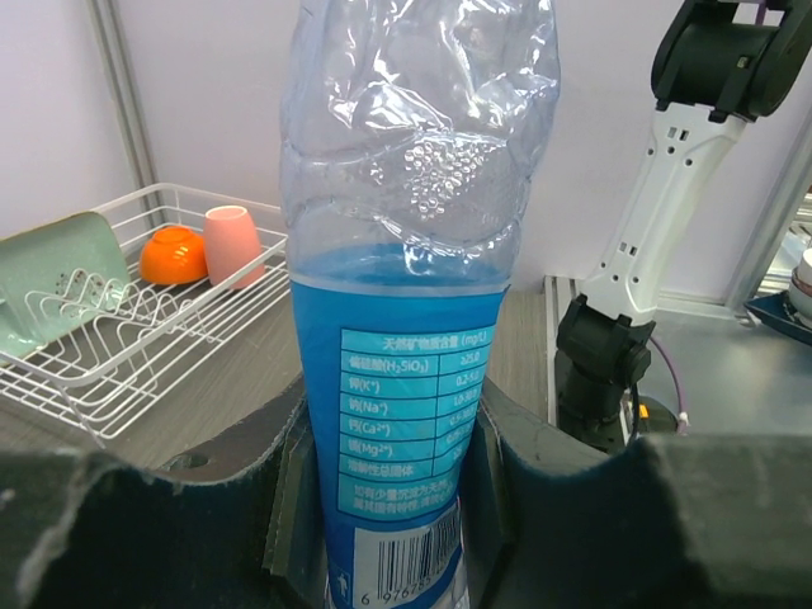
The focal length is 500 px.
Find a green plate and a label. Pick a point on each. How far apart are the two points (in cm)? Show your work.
Green plate: pixel (69, 259), depth ~ 63.3 cm
Label: pixel (410, 387), depth ~ 8.5 cm
Offset across the image ~ 44.1 cm
Depth offset = 63.3 - 8.5 = 54.8 cm
Distance = sqrt(offset across the image**2 + depth offset**2) = sqrt(44.1**2 + 54.8**2) = 70.3 cm
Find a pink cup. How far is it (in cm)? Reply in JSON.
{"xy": [230, 231], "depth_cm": 69.2}
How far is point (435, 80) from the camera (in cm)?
8.4
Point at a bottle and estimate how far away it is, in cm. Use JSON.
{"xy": [419, 107], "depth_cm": 8.3}
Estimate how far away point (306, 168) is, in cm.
8.6
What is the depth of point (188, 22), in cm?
74.3
